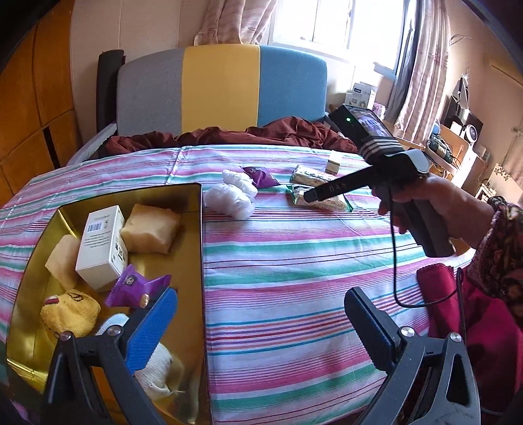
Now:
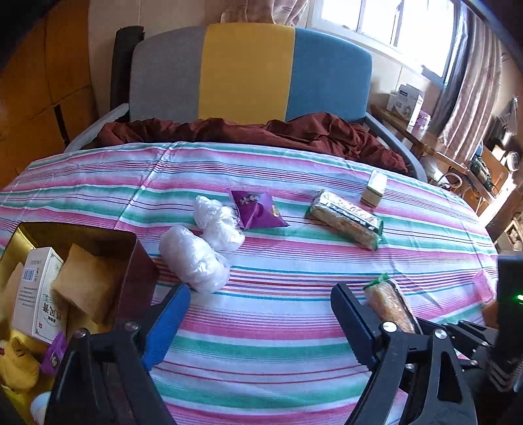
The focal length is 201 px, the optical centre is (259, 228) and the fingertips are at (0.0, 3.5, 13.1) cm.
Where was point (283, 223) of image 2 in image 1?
[278, 183]
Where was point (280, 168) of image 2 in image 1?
[267, 157]
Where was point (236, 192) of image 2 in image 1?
[245, 168]
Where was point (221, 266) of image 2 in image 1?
[250, 201]
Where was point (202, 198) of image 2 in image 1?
[227, 171]
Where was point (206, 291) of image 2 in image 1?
[241, 219]
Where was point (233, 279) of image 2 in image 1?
[256, 213]
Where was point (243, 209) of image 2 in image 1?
[253, 175]
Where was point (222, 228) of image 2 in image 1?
[244, 184]
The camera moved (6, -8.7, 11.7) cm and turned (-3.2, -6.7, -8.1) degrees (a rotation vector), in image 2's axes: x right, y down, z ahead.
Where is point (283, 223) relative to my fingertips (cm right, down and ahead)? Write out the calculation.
In image 1: (278, 183)
Lens distortion: small
Without the rotation = (278, 183) rotated by (3.2, 6.7, 8.1) degrees = (310, 175)
Disparity in y = 175 - 223 = -48 px
Pixels from centre = 175 - 228 = -53 px
Depth = (focal length * move down - pixels from centre * move ahead) / disparity = (201 * (-8.7) - (-53) * 11.7) / (-48) = (-1748.7 - (-620.1)) / (-48) = -1128.6 / (-48) = 23.5 cm
Right of the camera = (x - centre x) * depth / focal length = (283 - 259) * 23.5 / 201 = 2.8 cm
Down from the camera = (y - centre y) * depth / focal length = (223 - 228) * 23.5 / 201 = -0.6 cm
Offset = (right, down, depth) - fingertips = (2.8, -0.6, 23.5) - (0.0, 3.5, 13.1) = (2.8, -4.1, 10.4) cm
Between the fingers? no
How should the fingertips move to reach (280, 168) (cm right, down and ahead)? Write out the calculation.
In image 1: (267, 157)
Lens distortion: small
Without the rotation = (267, 157) rotated by (3.2, 6.7, 8.1) degrees = (302, 147)
Disparity in x = 302 - 280 = 22 px
Pixels from centre = 302 - 259 = 43 px
Depth = (focal length * move right - pixels from centre * move ahead) / disparity = (201 * 6 - 43 * 11.7) / 22 = (1206 - 503.1) / 22 = 702.9 / 22 = 31.9 cm
Right of the camera ~ 3.4 cm
Down from the camera ~ -9.8 cm
Offset = (right, down, depth) - fingertips = (3.4, -9.8, 31.9) - (0.0, 3.5, 13.1) = (3.4, -13.3, 18.8) cm
Between the fingers? no
